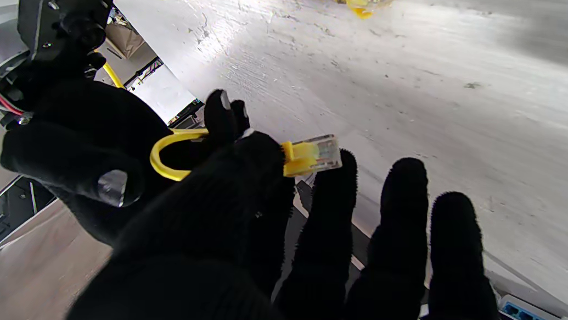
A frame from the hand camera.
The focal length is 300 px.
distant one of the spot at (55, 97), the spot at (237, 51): The spot at (237, 51)
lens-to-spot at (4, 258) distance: 92.5 cm
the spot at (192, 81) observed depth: 74.5 cm
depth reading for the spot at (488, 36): 13.1 cm
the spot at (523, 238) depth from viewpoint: 23.0 cm
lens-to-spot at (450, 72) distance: 16.2 cm
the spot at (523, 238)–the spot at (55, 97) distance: 34.2 cm
